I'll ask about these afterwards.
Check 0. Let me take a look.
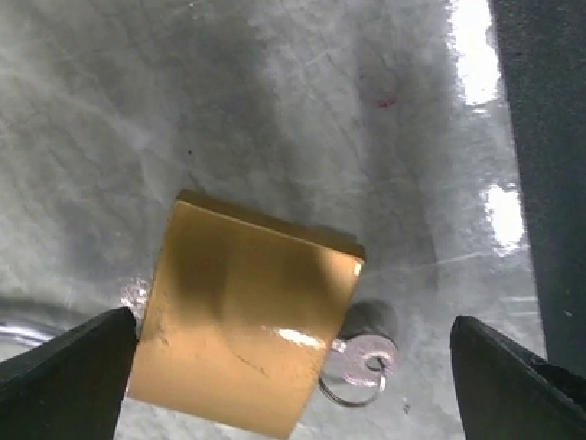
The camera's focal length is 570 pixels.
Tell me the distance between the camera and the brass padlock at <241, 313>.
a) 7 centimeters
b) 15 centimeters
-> b) 15 centimeters
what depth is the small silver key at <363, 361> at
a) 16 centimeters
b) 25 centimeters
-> a) 16 centimeters
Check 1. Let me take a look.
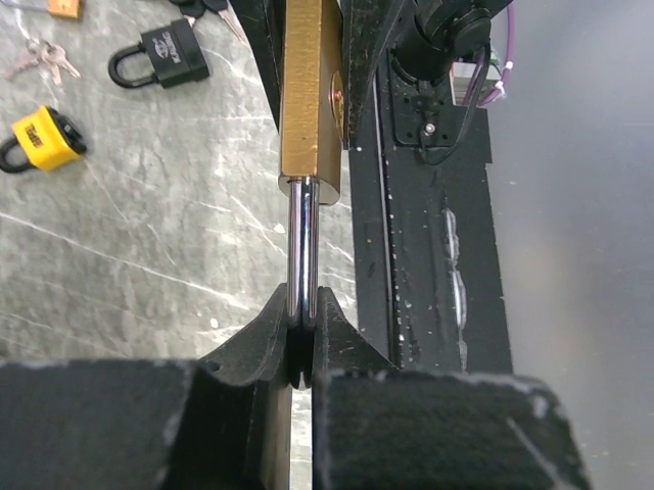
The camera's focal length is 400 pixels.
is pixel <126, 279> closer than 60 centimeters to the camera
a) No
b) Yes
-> b) Yes
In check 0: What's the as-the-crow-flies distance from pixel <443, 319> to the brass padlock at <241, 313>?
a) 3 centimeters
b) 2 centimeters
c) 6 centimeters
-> c) 6 centimeters
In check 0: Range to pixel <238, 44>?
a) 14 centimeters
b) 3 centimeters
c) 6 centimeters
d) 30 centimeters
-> a) 14 centimeters
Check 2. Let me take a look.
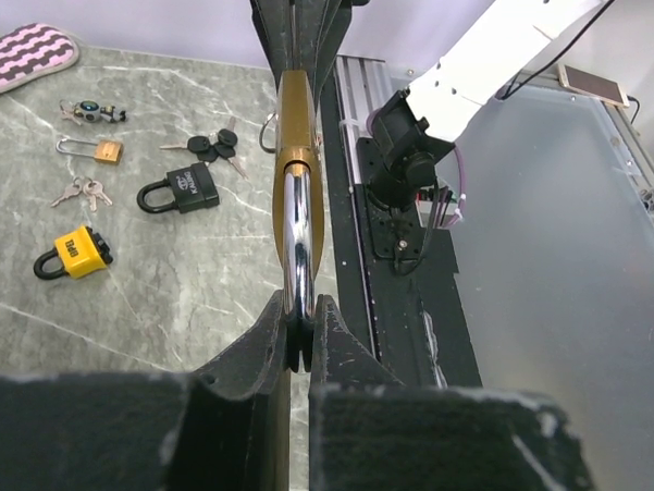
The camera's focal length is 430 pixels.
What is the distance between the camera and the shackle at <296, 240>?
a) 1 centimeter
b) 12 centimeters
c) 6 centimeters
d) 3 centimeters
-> b) 12 centimeters
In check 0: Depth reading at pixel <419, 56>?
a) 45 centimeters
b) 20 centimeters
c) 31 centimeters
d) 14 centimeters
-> d) 14 centimeters
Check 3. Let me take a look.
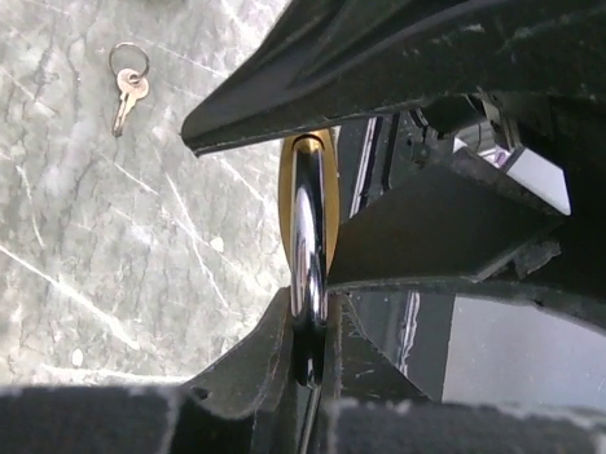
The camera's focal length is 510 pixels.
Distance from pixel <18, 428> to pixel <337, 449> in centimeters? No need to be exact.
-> 2 centimeters.
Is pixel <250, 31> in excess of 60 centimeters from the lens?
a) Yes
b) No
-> b) No
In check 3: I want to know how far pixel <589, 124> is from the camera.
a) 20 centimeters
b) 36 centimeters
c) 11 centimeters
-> c) 11 centimeters
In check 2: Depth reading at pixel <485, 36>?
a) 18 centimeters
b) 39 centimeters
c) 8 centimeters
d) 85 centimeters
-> b) 39 centimeters
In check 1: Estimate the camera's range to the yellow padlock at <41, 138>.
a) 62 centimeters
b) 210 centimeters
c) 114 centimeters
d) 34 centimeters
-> d) 34 centimeters
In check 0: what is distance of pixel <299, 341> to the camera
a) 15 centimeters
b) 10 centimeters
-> a) 15 centimeters
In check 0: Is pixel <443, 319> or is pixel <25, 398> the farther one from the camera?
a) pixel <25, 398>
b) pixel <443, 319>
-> b) pixel <443, 319>
